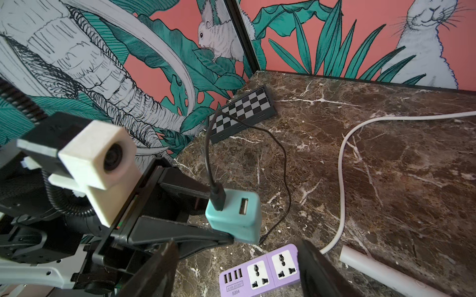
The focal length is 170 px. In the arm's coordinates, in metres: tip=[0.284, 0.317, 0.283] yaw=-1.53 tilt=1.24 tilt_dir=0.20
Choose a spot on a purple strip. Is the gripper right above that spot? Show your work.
Purple strip: at (257, 274)
Spot straight below the gripper: (305, 292)
Gap right in the image ≈ -0.072 m
Gap up in the image ≈ 0.024 m
Image right, in the arm's axes = (cos(yaw), sin(yaw)) = (cos(-1.53), sin(-1.53)) = (0.041, -0.999)
Image up, in the arm's axes = (-sin(yaw), cos(yaw)) = (0.999, 0.041)
Move = gap right × image right + gap up × image up = -0.072 × (0.041, -0.999) + 0.024 × (0.999, 0.041) = (0.021, 0.073) m
New position = tip + move = (0.284, 0.317) + (0.021, 0.073) = (0.305, 0.390) m
Length of the move = √(0.021² + 0.073²) = 0.076 m
Lined up (within 0.02 m)? 0.076 ≥ 0.02, so no
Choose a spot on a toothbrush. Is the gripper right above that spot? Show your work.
Toothbrush: at (381, 275)
Spot straight below the gripper: (305, 292)
Gap right in the image ≈ 0.110 m
Gap up in the image ≈ 0.014 m
Image right, in the arm's axes = (cos(yaw), sin(yaw)) = (cos(-1.53), sin(-1.53)) = (0.041, -0.999)
Image up, in the arm's axes = (-sin(yaw), cos(yaw)) = (0.999, 0.041)
Move = gap right × image right + gap up × image up = 0.110 × (0.041, -0.999) + 0.014 × (0.999, 0.041) = (0.018, -0.109) m
New position = tip + move = (0.284, 0.317) + (0.018, -0.109) = (0.302, 0.208) m
Length of the move = √(0.018² + (-0.109)²) = 0.110 m
Lined up (within 0.02 m)? 0.110 ≥ 0.02, so no
